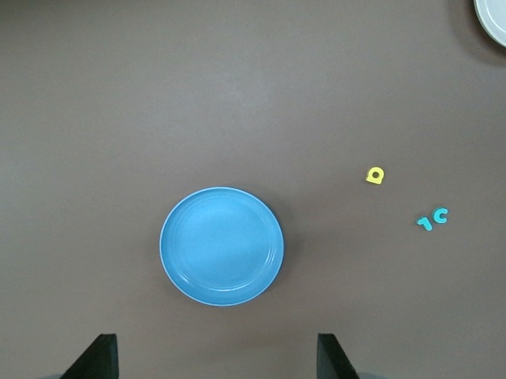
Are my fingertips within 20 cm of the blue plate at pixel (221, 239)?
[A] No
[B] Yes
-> A
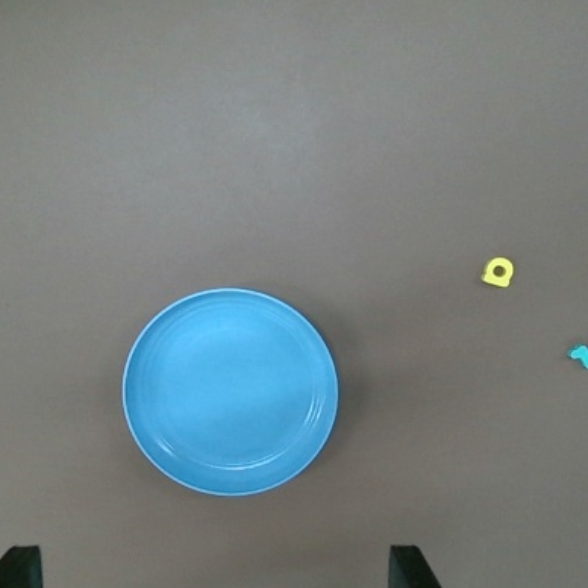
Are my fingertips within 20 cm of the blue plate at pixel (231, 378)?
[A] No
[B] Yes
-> A
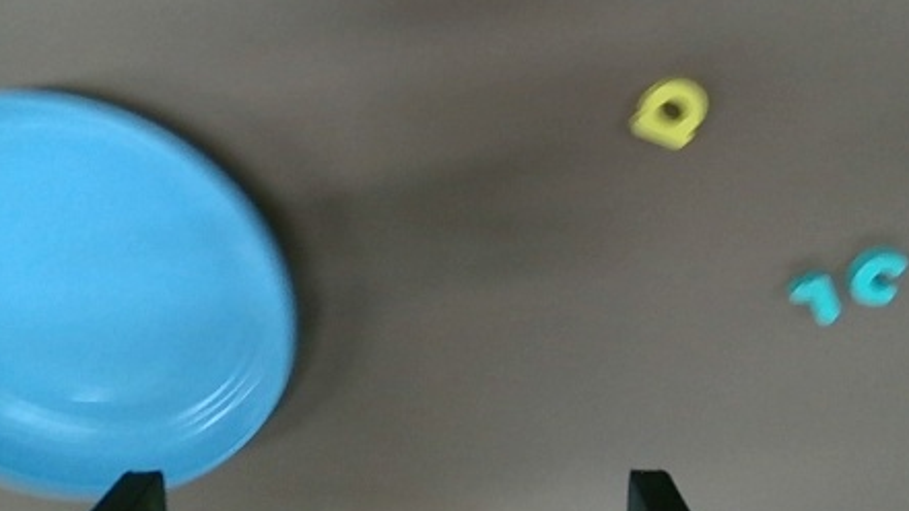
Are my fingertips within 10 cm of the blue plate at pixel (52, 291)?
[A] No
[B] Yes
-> A
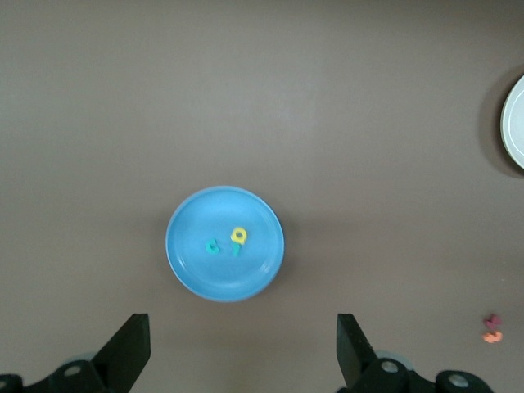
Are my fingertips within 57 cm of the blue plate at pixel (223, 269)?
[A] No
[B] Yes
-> B
